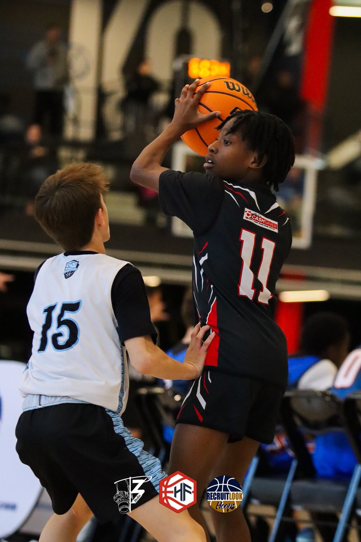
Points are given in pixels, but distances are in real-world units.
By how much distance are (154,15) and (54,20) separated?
7.68ft

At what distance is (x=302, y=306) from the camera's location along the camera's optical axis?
29.9m

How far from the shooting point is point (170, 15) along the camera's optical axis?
36.2 m

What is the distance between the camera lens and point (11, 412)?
7625mm

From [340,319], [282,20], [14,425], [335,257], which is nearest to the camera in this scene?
[14,425]

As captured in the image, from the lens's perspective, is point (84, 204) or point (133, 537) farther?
point (133, 537)

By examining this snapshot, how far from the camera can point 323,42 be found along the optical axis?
97.0ft

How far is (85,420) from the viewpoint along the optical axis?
14.9ft

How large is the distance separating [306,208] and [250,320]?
1859cm

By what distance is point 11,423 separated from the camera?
298 inches

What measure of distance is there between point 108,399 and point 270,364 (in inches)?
21.8

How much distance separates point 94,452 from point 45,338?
0.45m

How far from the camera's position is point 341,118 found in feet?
121

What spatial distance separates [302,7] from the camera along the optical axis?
27.3 m

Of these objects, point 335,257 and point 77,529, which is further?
point 335,257

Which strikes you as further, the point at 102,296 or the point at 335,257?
the point at 335,257

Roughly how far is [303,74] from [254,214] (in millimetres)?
25490

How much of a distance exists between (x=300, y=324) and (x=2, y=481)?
73.9 feet

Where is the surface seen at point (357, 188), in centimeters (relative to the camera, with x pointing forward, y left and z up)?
(2462, -283, 132)

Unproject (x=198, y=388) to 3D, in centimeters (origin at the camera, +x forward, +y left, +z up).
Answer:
(485, -6, -37)

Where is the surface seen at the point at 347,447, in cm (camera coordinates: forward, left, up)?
(832, -90, -95)

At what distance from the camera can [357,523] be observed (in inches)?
306

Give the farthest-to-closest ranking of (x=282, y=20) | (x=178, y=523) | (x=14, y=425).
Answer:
1. (x=282, y=20)
2. (x=14, y=425)
3. (x=178, y=523)
